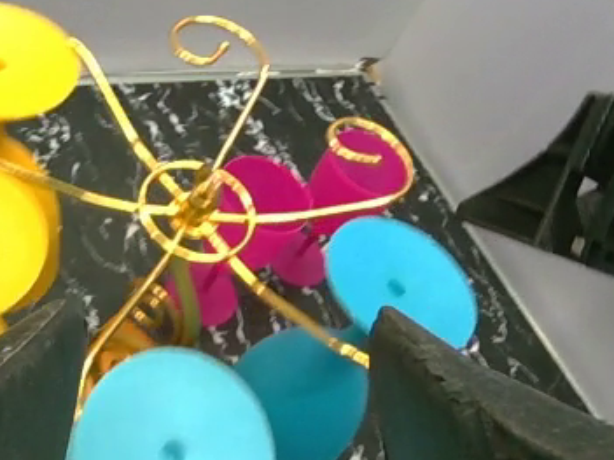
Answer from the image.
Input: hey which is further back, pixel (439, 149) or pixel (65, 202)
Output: Pixel (439, 149), it's more distant.
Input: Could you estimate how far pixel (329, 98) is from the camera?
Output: Its depth is about 97.5 centimeters.
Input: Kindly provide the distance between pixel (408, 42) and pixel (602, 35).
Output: Best guess: 31.2 centimeters.
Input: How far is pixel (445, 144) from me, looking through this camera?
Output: 101.0 centimeters, roughly.
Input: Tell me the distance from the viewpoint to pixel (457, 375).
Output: Close to 10.3 centimeters.
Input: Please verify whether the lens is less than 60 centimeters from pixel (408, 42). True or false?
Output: False
